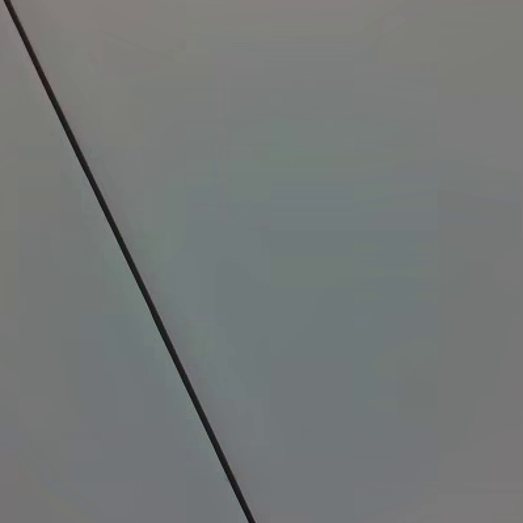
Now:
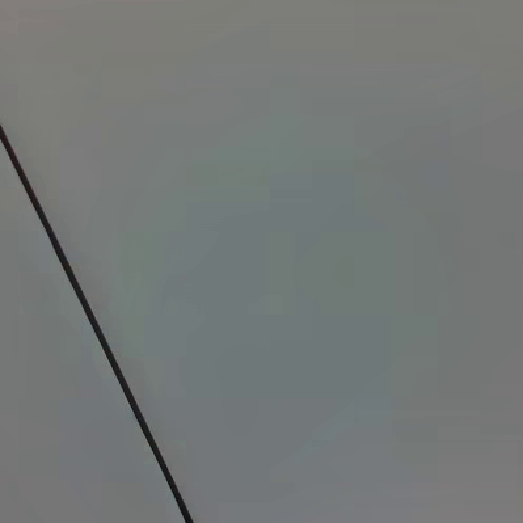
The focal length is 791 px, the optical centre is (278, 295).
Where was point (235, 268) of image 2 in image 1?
[322, 334]
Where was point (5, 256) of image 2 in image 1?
[108, 325]
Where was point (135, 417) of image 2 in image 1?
[227, 480]
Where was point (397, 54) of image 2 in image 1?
[478, 126]
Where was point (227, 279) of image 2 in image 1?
[315, 346]
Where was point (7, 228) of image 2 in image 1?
[110, 299]
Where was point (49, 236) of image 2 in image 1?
[148, 306]
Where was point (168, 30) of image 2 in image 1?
[259, 112]
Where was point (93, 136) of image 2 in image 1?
[189, 212]
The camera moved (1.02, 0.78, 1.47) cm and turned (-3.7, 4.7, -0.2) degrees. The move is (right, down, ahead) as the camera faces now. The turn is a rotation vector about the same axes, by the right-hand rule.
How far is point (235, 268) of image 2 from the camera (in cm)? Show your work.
In image 1: (322, 334)
Lens distortion: small
Without the rotation = (322, 334) rotated by (3.7, -4.7, 0.2) degrees = (257, 283)
Parallax in x = 257 - 235 = 22 px
Pixels from centre = 257 - 278 = -21 px
Depth = (focal length · move right - pixels from centre · move ahead) / parallax = (791 · 1.02 - (-21) · 1.47) / 22 = (806.82 - (-30.87)) / 22 = 837.69 / 22 = 38.1 cm
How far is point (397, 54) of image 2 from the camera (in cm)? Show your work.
In image 1: (478, 126)
Lens distortion: small
Without the rotation = (478, 126) rotated by (3.7, -4.7, 0.2) degrees = (413, 76)
Parallax in y = 76 - 54 = 22 px
Pixels from centre = 76 - 295 = -219 px
Depth = (focal length · move down - pixels from centre · move ahead) / parallax = (791 · 0.78 - (-219) · 1.47) / 22 = (616.98 - (-321.93)) / 22 = 938.91 / 22 = 42.7 cm
